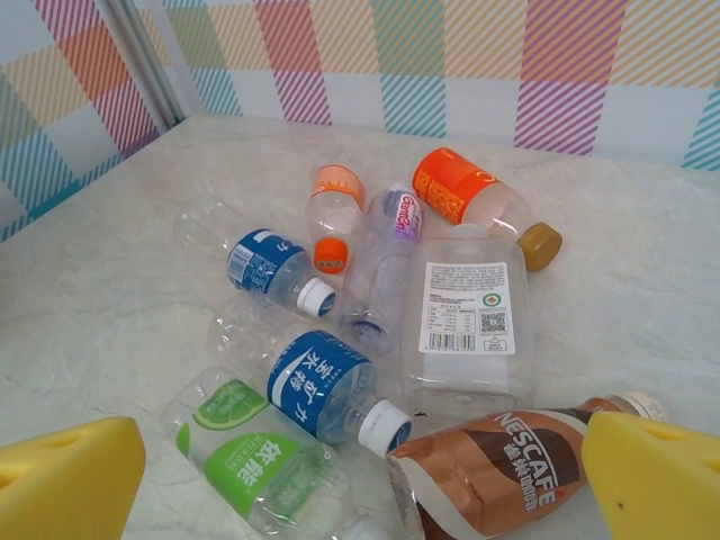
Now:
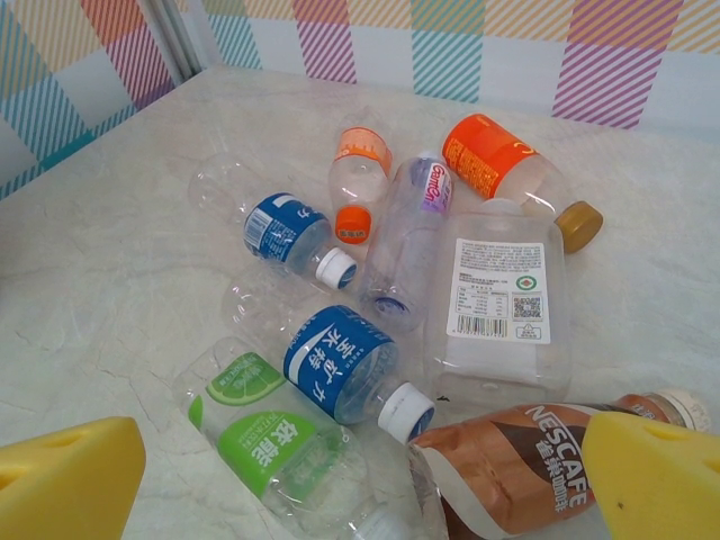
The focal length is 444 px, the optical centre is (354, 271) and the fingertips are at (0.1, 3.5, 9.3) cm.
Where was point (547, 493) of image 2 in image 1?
[516, 493]
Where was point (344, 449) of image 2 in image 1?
[327, 466]
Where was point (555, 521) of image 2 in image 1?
[529, 521]
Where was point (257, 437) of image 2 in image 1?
[242, 458]
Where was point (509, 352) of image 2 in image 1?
[477, 365]
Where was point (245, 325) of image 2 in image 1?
[230, 355]
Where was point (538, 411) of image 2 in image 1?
[505, 417]
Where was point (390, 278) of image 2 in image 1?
[366, 303]
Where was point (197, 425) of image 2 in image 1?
[185, 453]
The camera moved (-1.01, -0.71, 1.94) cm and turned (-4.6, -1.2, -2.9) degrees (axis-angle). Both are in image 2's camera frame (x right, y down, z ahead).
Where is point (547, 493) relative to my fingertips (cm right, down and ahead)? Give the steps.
Match in image 1: (516, 493)
Lens distortion: small
Corrected for the turn = (516, 493) rotated by (4.6, 1.2, 2.9) degrees = (510, 459)
Shift in x = 510 - 547 = -37 px
Pixels from centre = 510 - 354 = 156 px
Depth = (focal length * move right - pixels from centre * move ahead) / shift = (444 * (-1.01) - 156 * 1.94) / (-37) = (-448.44 - 302.64) / (-37) = -751.08 / (-37) = 20.3 cm
Right of the camera: about 8.9 cm
Down from the camera: about 10.3 cm
From the fingertips = (right, down, depth) - fingertips = (8.9, 10.3, 20.3) - (0.1, 3.5, 9.3) = (8.8, 6.8, 11.0) cm
Would the fingertips close on that exact spot? no
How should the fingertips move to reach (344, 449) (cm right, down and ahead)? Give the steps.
Match in image 1: (327, 466)
Lens distortion: small
Corrected for the turn = (327, 466) rotated by (4.6, 1.2, 2.9) degrees = (328, 423)
Shift in y = 423 - 449 = -26 px
Pixels from centre = 423 - 271 = 152 px
Depth = (focal length * move down - pixels from centre * move ahead) / shift = (444 * (-0.71) - 152 * 1.94) / (-26) = (-315.24 - 294.88) / (-26) = -610.12 / (-26) = 23.5 cm
Right of the camera = (x - centre x) * depth / focal length = (344 - 354) * 23.5 / 444 = -0.5 cm
Down from the camera = (y - centre y) * depth / focal length = (449 - 271) * 23.5 / 444 = 9.4 cm
From the fingertips = (right, down, depth) - fingertips = (-0.5, 9.4, 23.5) - (0.1, 3.5, 9.3) = (-0.6, 5.9, 14.2) cm
Would the fingertips close on that exact spot? no
